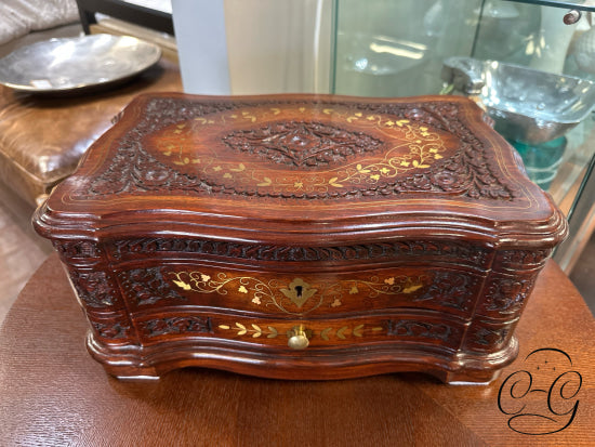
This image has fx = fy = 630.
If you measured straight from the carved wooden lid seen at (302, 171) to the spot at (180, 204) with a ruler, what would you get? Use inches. ~3.5 inches
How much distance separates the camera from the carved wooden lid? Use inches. ~17.1 inches
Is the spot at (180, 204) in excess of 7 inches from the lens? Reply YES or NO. YES
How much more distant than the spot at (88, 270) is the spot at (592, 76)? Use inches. ~5.9 inches
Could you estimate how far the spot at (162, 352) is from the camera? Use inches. ~17.6 inches
